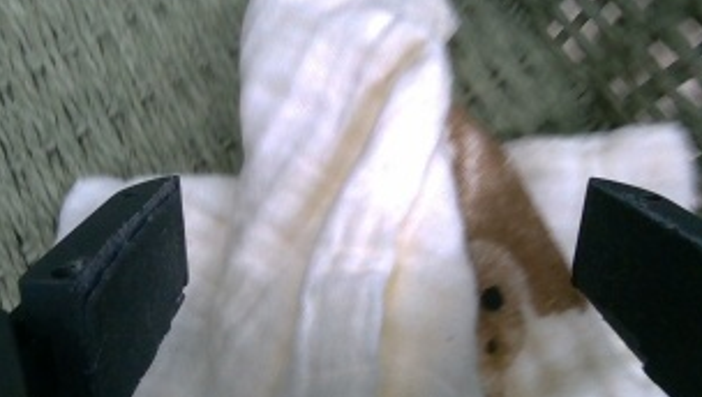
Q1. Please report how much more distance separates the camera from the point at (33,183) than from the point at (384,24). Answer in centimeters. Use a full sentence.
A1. The point at (33,183) is farther from the camera than the point at (384,24) by 2.0 cm.

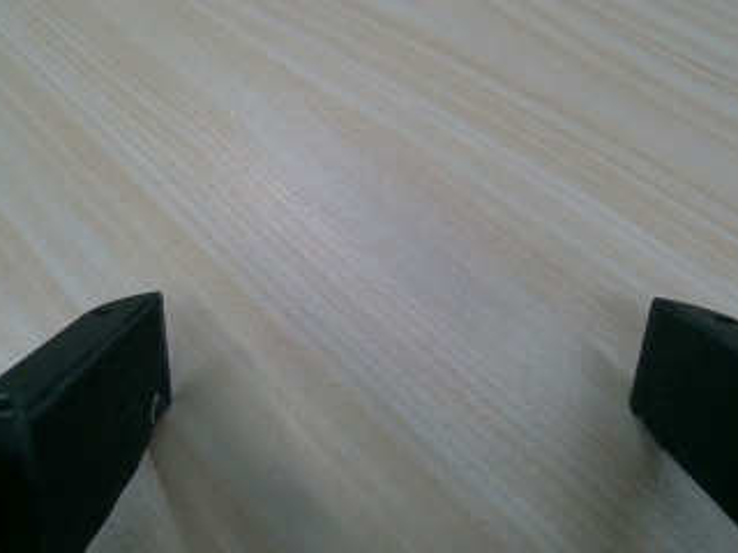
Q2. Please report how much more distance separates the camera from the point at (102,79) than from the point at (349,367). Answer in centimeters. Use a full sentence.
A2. The point at (102,79) is farther from the camera than the point at (349,367) by 3.5 cm.

